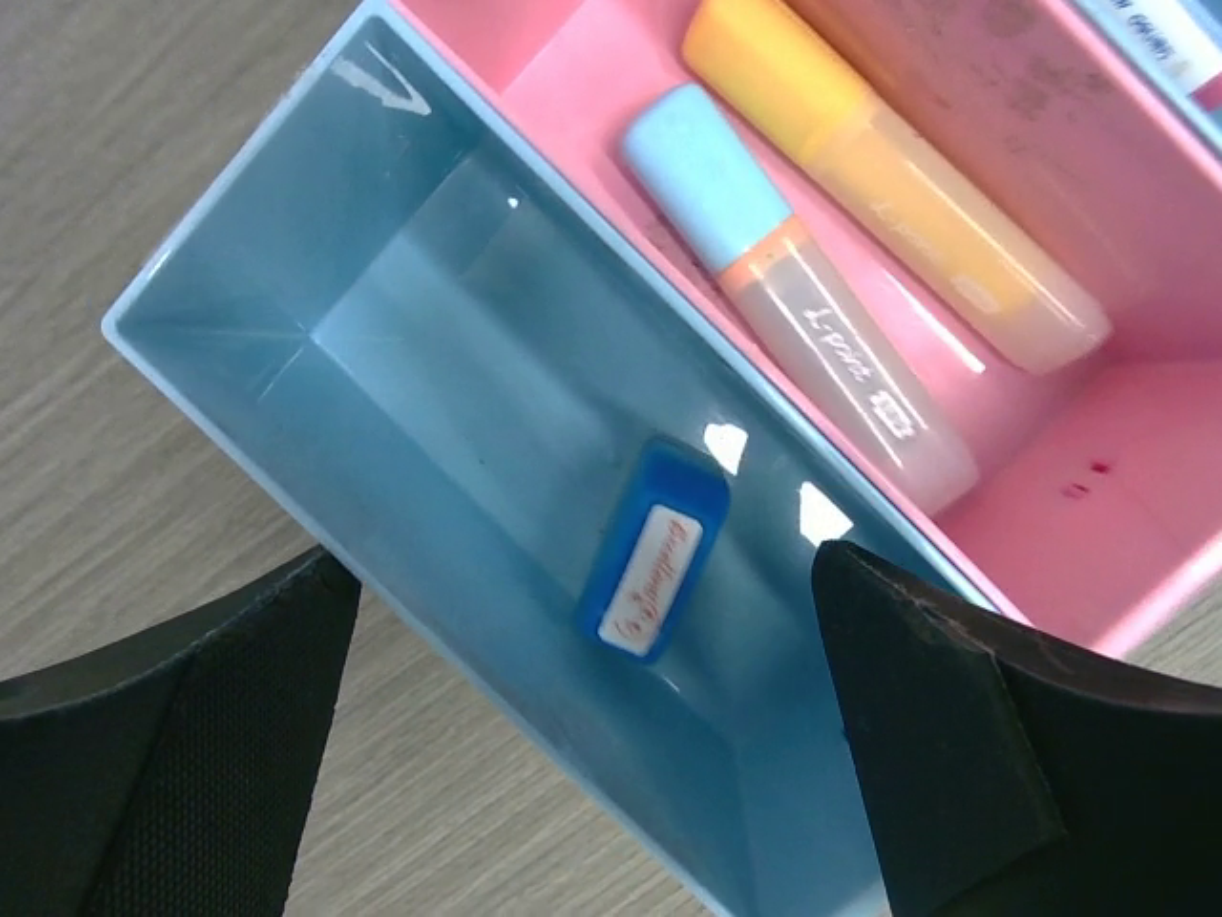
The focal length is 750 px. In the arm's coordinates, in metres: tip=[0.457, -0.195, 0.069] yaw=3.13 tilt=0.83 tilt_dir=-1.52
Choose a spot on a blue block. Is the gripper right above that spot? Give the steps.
Blue block: pixel (653, 547)
Going straight down, the gripper lands at: (608, 524)
Offset right in the picture ≈ 0.012 m
Offset up in the picture ≈ -0.002 m
Picture right, in the arm's axes = (cos(yaw), sin(yaw)) = (cos(3.13), sin(3.13)) = (-1.000, 0.012)
Picture up, in the arm's axes = (-sin(yaw), cos(yaw)) = (-0.012, -1.000)
Move = offset right × picture right + offset up × picture up = 0.012 × (-1.000, 0.012) + (-0.002) × (-0.012, -1.000) = (-0.012, 0.002) m
Target = tip + move = (0.457, -0.195) + (-0.012, 0.002) = (0.445, -0.193) m
Length of the move = √((-0.012)² + 0.002²) = 0.012 m
Lined up (within 0.02 m)? 0.012 < 0.02, so yes
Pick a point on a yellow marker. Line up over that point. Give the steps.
Yellow marker: pixel (898, 191)
Going straight down, the gripper lands at: (608, 524)
Offset right in the picture ≈ 0.067 m
Offset up in the picture ≈ 0.080 m
Picture right, in the arm's axes = (cos(yaw), sin(yaw)) = (cos(3.13), sin(3.13)) = (-1.000, 0.012)
Picture up, in the arm's axes = (-sin(yaw), cos(yaw)) = (-0.012, -1.000)
Move = offset right × picture right + offset up × picture up = 0.067 × (-1.000, 0.012) + 0.080 × (-0.012, -1.000) = (-0.068, -0.079) m
Target = tip + move = (0.457, -0.195) + (-0.068, -0.079) = (0.389, -0.274) m
Length of the move = √((-0.068)² + (-0.079)²) = 0.104 m
Lined up before the move (within 0.02 m)? 0.104 ≥ 0.02, so no
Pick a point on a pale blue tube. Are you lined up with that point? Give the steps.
Pale blue tube: pixel (793, 316)
Going straight down, the gripper lands at: (608, 524)
Offset right in the picture ≈ 0.043 m
Offset up in the picture ≈ 0.051 m
Picture right, in the arm's axes = (cos(yaw), sin(yaw)) = (cos(3.13), sin(3.13)) = (-1.000, 0.012)
Picture up, in the arm's axes = (-sin(yaw), cos(yaw)) = (-0.012, -1.000)
Move = offset right × picture right + offset up × picture up = 0.043 × (-1.000, 0.012) + 0.051 × (-0.012, -1.000) = (-0.044, -0.050) m
Target = tip + move = (0.457, -0.195) + (-0.044, -0.050) = (0.413, -0.245) m
Length of the move = √((-0.044)² + (-0.050)²) = 0.067 m
Lined up (within 0.02 m)? 0.067 ≥ 0.02, so no
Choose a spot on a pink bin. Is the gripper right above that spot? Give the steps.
Pink bin: pixel (1127, 497)
Going straight down, the gripper lands at: (608, 524)
Offset right in the picture ≈ 0.105 m
Offset up in the picture ≈ 0.012 m
Picture right, in the arm's axes = (cos(yaw), sin(yaw)) = (cos(3.13), sin(3.13)) = (-1.000, 0.012)
Picture up, in the arm's axes = (-sin(yaw), cos(yaw)) = (-0.012, -1.000)
Move = offset right × picture right + offset up × picture up = 0.105 × (-1.000, 0.012) + 0.012 × (-0.012, -1.000) = (-0.105, -0.011) m
Target = tip + move = (0.457, -0.195) + (-0.105, -0.011) = (0.352, -0.206) m
Length of the move = √((-0.105)² + (-0.011)²) = 0.106 m
Lined up (within 0.02 m)? 0.106 ≥ 0.02, so no
